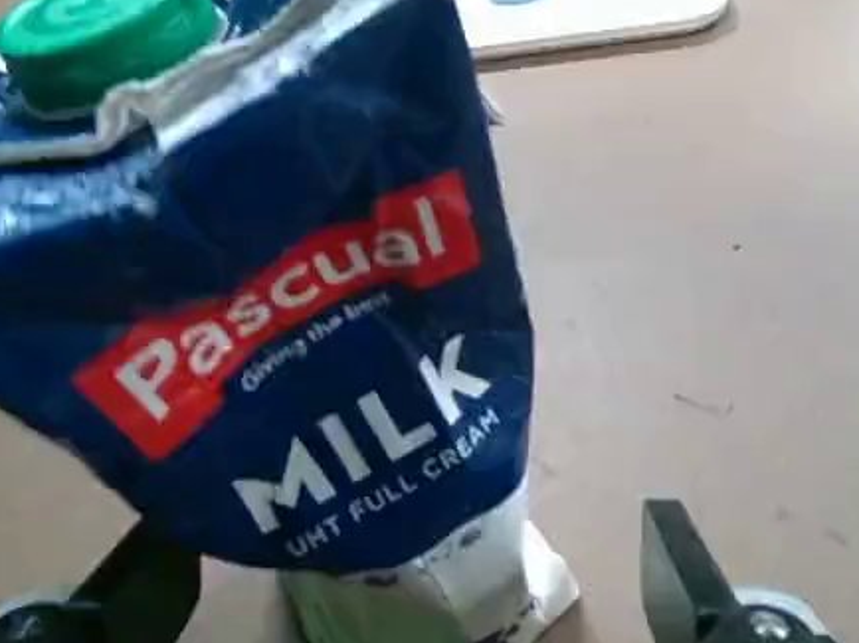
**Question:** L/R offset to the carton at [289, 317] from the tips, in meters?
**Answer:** left: 0.015 meters

